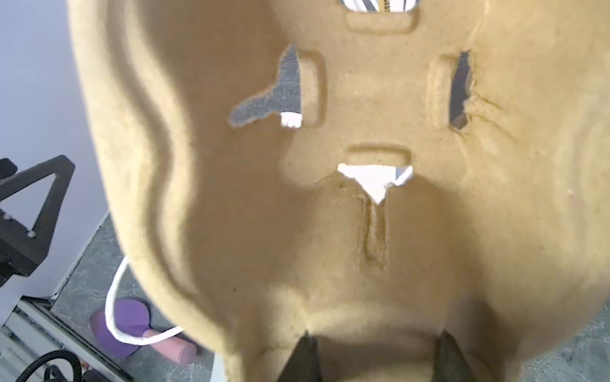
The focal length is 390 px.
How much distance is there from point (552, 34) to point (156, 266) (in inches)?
3.50

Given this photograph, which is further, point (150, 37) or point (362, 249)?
point (362, 249)

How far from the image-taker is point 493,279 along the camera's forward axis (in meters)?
0.091

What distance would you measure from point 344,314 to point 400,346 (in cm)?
1.4

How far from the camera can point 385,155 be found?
0.106 m

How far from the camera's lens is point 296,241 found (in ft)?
0.350

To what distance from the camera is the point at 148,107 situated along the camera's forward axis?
0.074 meters

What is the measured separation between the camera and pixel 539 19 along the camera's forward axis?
0.215ft

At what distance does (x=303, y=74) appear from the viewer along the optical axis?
102mm

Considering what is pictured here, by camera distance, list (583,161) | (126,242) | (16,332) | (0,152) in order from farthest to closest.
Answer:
1. (16,332)
2. (0,152)
3. (126,242)
4. (583,161)

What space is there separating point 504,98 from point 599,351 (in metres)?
0.442

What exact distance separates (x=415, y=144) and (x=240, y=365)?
0.066 meters

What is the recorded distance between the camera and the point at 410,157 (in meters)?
0.106

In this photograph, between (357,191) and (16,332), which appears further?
(16,332)

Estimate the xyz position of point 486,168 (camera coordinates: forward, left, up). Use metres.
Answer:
(0.094, -0.046, 0.005)

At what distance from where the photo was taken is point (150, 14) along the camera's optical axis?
6.8 cm

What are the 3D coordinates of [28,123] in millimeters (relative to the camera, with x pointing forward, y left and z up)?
(718, 438, 110)

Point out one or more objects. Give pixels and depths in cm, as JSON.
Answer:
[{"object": "cup carrier", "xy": [382, 98], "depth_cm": 10.1}]
